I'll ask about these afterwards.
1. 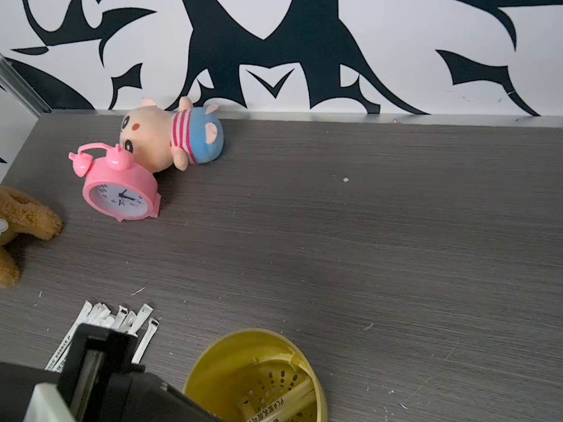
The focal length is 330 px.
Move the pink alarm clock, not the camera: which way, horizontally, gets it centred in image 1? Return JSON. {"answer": "right"}
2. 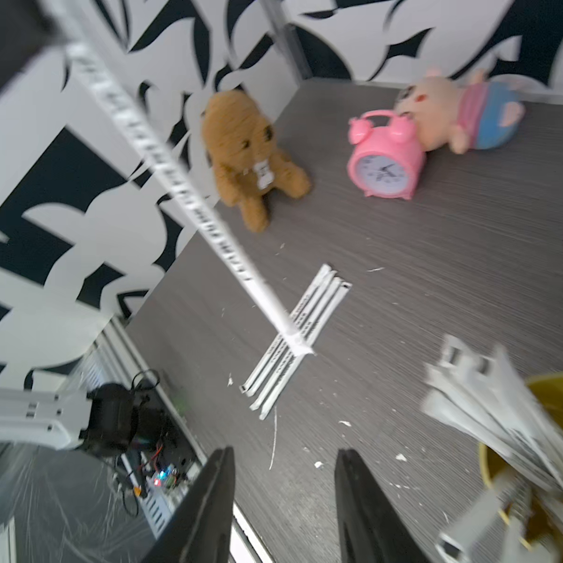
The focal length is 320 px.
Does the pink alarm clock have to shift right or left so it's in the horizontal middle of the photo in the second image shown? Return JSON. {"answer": "left"}
